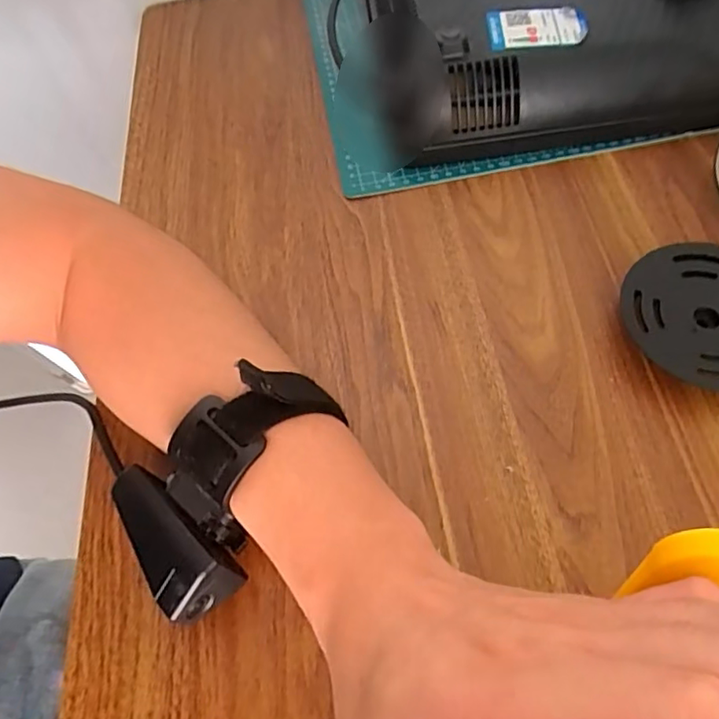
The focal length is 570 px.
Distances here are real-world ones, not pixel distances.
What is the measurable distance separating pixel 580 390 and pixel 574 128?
20.0 cm

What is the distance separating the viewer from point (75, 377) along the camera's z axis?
1.17m

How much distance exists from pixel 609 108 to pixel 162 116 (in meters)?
0.34

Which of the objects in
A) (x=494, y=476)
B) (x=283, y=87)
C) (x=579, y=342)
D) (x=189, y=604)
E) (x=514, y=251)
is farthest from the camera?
(x=283, y=87)

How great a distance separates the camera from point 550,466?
0.28 metres

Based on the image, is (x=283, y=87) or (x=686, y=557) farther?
(x=283, y=87)

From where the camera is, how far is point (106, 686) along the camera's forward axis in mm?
262

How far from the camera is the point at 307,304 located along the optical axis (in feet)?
1.16

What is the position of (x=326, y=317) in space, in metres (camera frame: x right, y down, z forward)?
(-0.018, -0.025, 0.345)

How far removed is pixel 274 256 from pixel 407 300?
93 millimetres

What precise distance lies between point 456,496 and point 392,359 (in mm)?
86

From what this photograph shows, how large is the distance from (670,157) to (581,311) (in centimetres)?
15.3

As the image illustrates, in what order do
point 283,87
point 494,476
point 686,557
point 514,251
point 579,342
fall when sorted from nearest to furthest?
point 686,557 < point 494,476 < point 579,342 < point 514,251 < point 283,87

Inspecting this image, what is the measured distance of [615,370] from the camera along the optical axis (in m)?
0.30

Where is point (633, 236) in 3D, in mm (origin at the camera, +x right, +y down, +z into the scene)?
(173, -78, 344)

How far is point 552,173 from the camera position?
14.91 inches

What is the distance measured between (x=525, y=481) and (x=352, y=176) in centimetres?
23.8

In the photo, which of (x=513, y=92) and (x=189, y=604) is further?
(x=513, y=92)

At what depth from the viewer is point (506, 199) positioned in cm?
37.0

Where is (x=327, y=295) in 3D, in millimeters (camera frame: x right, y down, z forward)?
(-18, -39, 355)

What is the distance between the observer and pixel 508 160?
15.14 inches

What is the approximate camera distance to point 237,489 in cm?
23.2

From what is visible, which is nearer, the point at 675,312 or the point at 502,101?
the point at 675,312
